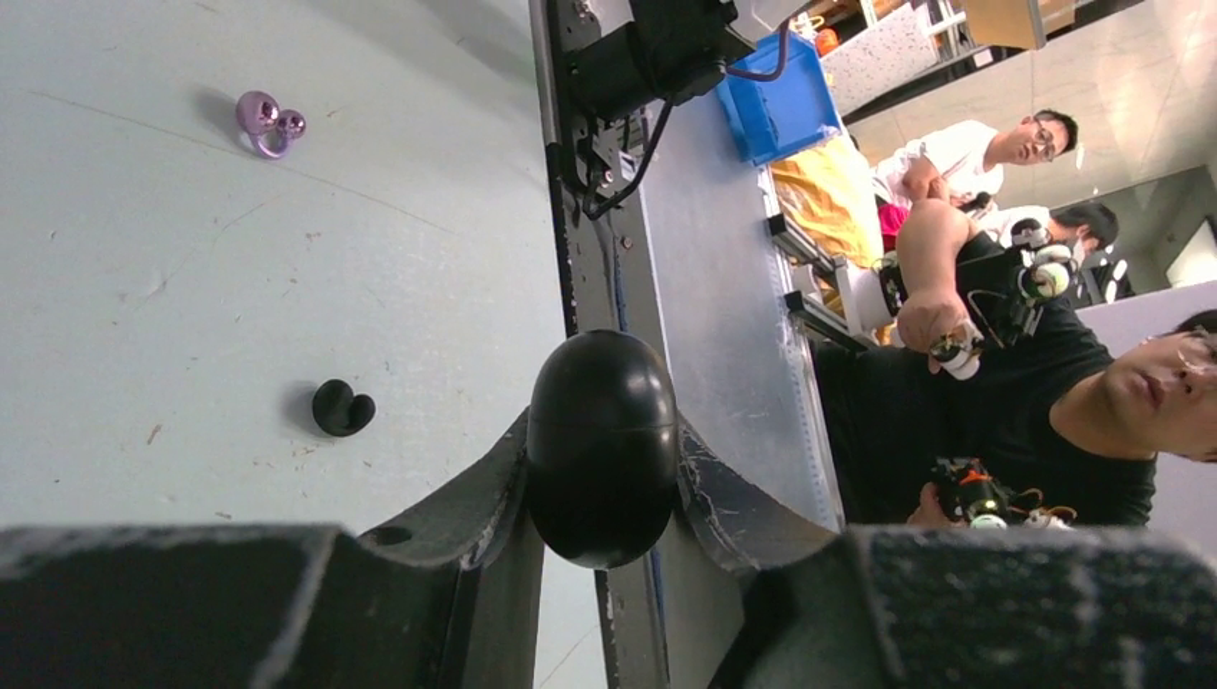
Width of the black earbud @ (343, 409) greater than 60 mm? Write 1 for yes and 0 for no.
Answer: 0
distance camera the pale purple earbud @ (264, 121)
Answer in mm. Tell me briefly.
Answer: Around 264 mm.
What's the distance to the black earbud @ (343, 409) from the camera position? Answer in mm. Answer in a sentence.
Answer: Its depth is about 263 mm.
